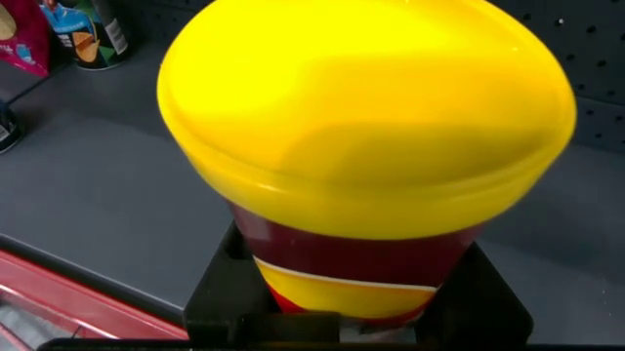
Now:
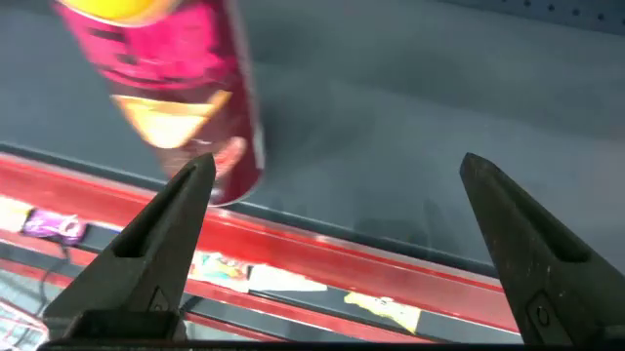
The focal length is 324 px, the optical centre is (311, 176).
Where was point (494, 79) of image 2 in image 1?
[610, 233]
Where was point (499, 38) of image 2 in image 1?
[607, 180]
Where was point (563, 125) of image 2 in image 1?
out of view
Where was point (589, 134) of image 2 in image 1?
out of view
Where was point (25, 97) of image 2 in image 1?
[136, 227]
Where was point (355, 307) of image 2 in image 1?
out of view
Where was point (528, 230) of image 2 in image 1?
on the gripper
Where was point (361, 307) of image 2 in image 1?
out of view
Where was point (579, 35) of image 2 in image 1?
out of view
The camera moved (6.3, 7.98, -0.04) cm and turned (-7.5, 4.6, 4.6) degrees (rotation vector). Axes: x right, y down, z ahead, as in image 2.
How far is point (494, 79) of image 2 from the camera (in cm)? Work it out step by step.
In image 1: (610, 233)
Lens distortion: small
Without the rotation = (610, 233) rotated by (7.5, -4.6, -4.6) degrees = (564, 166)
Shift in y = 166 - 79 = 87 px
Pixels from centre = 166 - 176 = -10 px
Depth = (focal length × move down - pixels from centre × move ahead) / shift = (324 × 7.98 - (-10) × (-0.04)) / 87 = (2585.52 - 0.4) / 87 = 2585.12 / 87 = 29.7 cm
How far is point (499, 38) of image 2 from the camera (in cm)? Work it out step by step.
In image 1: (607, 180)
Lens distortion: small
Without the rotation = (607, 180) rotated by (7.5, -4.6, -4.6) degrees = (563, 117)
Shift in y = 117 - 38 = 79 px
Pixels from centre = 117 - 176 = -59 px
Depth = (focal length × move down - pixels from centre × move ahead) / shift = (324 × 7.98 - (-59) × (-0.04)) / 79 = (2585.52 - 2.36) / 79 = 2583.16 / 79 = 32.7 cm
